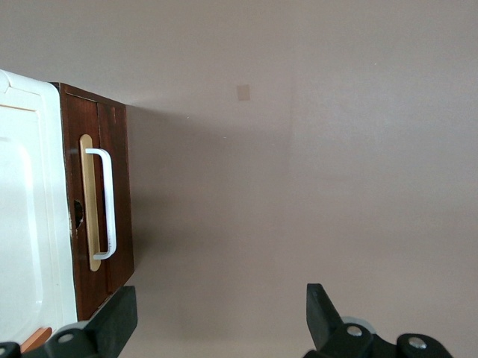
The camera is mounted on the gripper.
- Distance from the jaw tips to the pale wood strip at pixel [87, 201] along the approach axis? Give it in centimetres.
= 25.8
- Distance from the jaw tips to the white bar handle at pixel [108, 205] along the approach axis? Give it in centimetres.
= 27.2
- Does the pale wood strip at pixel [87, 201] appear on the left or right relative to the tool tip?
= left
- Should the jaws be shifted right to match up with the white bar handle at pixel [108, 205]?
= Nope
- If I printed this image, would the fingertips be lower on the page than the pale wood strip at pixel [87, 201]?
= Yep
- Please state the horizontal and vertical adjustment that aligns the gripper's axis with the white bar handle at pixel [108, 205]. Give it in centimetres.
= left: 18.6, down: 2.7
